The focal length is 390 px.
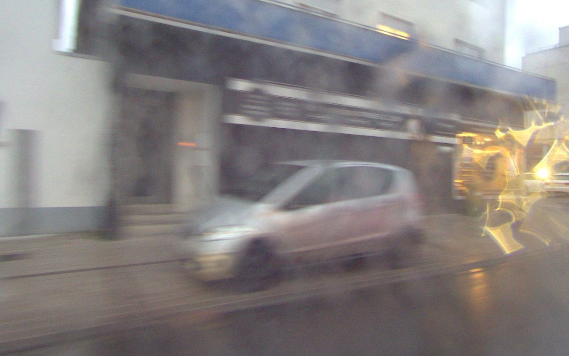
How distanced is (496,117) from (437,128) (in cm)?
330

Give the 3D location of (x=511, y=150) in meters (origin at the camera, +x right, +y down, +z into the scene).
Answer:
(8.06, -0.96, 14.20)

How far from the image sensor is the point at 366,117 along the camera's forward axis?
33.6 ft

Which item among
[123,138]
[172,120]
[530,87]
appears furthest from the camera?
[530,87]

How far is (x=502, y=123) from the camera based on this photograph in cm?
1384

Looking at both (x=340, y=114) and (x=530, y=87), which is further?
(x=530, y=87)

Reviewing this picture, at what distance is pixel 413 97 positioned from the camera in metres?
11.3

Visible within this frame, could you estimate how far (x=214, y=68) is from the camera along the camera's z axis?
8.12 metres

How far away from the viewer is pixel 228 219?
484cm

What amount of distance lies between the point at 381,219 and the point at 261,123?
3.77 meters

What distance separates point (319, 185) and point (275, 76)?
3039mm

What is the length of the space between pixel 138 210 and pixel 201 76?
3043 millimetres

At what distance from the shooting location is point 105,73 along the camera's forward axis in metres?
7.91

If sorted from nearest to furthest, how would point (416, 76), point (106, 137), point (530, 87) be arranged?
point (106, 137)
point (416, 76)
point (530, 87)

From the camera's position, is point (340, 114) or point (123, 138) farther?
point (340, 114)

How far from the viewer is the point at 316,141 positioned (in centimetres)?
957

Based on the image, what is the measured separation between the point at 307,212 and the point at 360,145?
5546 mm

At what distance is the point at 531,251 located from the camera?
24.6 feet

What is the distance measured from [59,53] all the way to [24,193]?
2.66 m

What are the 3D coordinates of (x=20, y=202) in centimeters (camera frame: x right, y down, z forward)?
(-498, 44, 729)

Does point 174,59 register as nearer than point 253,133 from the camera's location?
Yes

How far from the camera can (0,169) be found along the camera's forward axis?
7102mm

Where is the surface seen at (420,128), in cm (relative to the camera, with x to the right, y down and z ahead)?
(389, -137, 1134)
